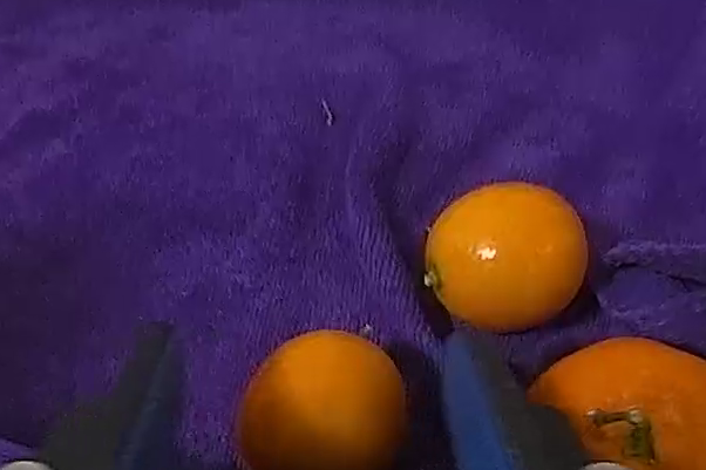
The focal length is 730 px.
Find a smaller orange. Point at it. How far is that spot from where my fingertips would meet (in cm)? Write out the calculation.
Where the fingertips would meet: pixel (319, 357), depth ~ 12.9 cm
Smaller orange: pixel (323, 411), depth ~ 11.7 cm
Forward = object depth - fingertip depth = 11.7 - 12.9 = -1.2 cm
Right of the fingertips ~ 0.0 cm
Down from the fingertips ~ 0.6 cm
Straight-line distance = sqrt(forward**2 + right**2 + down**2) = sqrt((-1.2)**2 + 0.0**2 + 0.6**2) = 1.3 cm
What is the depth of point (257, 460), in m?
0.121
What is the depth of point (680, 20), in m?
0.202
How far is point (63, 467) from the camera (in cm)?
7.7
